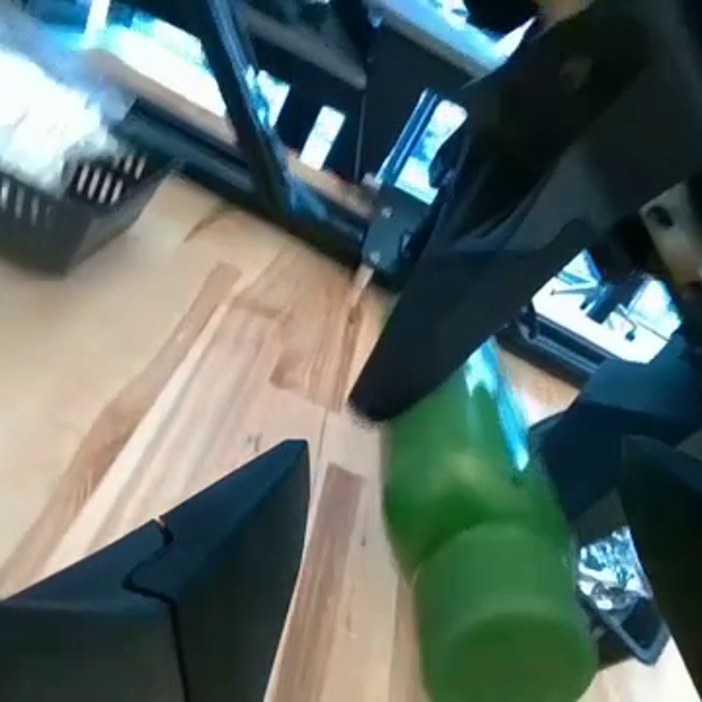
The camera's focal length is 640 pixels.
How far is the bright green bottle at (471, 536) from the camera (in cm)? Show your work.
Actual span: about 2.5 cm
Edge pixels: (396, 555), (561, 514)
Span in the image = sqrt((561 - 396)^2 + (555 - 514)^2) = 170 px
Distance from the camera = focal length * actual span / span in the image = 640 * 2.5 / 170 = 9.4 cm
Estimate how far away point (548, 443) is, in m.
0.15
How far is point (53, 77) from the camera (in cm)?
32.7
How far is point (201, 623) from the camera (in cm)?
6.4
